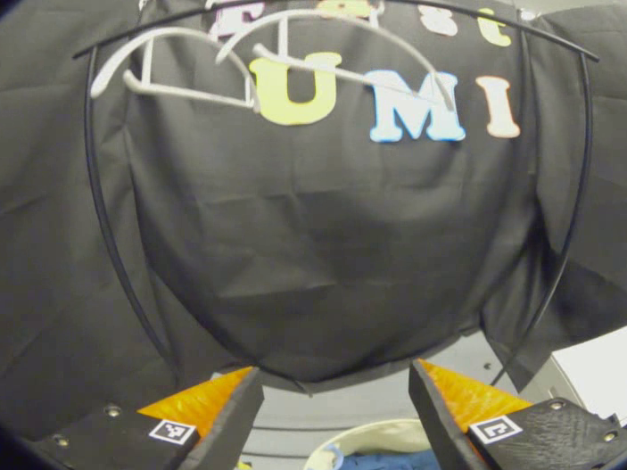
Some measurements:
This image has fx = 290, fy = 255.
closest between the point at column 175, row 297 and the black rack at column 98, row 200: The black rack at column 98, row 200.
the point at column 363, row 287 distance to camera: 103.0 centimeters.
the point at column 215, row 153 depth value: 90.6 centimeters.
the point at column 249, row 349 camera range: 108.3 centimeters.
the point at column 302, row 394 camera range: 106.7 centimeters.
